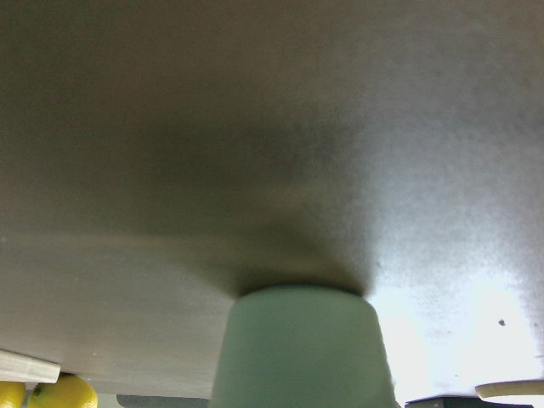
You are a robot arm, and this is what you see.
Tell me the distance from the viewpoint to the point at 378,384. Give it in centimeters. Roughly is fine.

about 12cm

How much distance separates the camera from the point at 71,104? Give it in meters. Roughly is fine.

about 0.06m

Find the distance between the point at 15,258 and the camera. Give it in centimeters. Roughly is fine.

about 13cm

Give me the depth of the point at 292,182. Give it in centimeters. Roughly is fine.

about 8cm

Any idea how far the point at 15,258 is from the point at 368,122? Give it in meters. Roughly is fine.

about 0.12m

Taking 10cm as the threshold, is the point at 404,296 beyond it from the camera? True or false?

true

